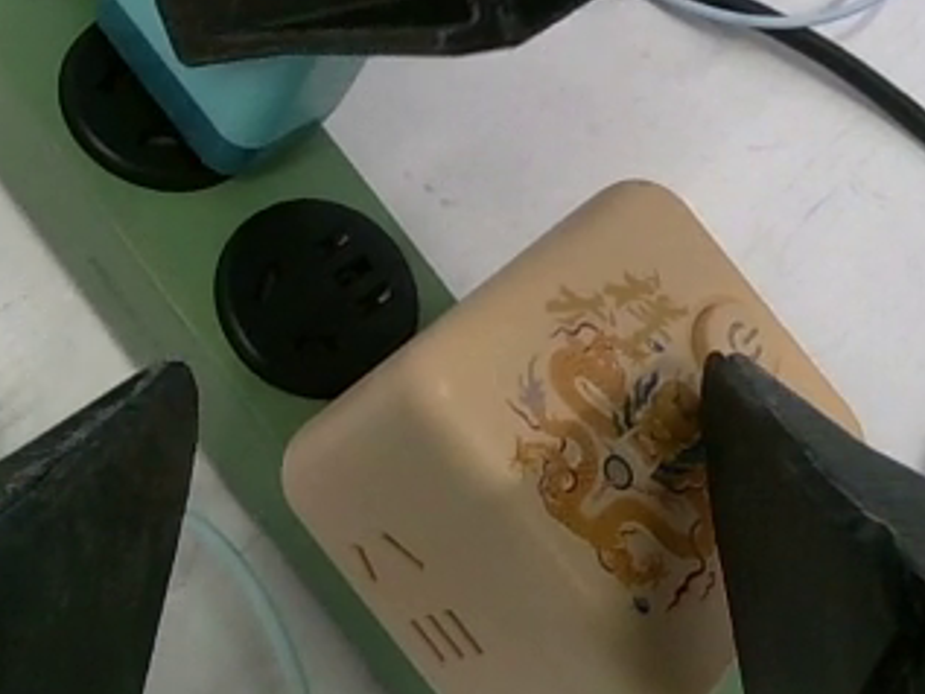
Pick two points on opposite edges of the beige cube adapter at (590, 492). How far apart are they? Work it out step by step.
Actual size ≈ 6.6 cm
Opposite edges: (401, 643), (789, 335)
Size in pixels = √((789 − 401)² + (643 − 335)²) = 495 px
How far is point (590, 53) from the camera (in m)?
0.284
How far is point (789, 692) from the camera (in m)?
0.107
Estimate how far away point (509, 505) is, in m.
0.128
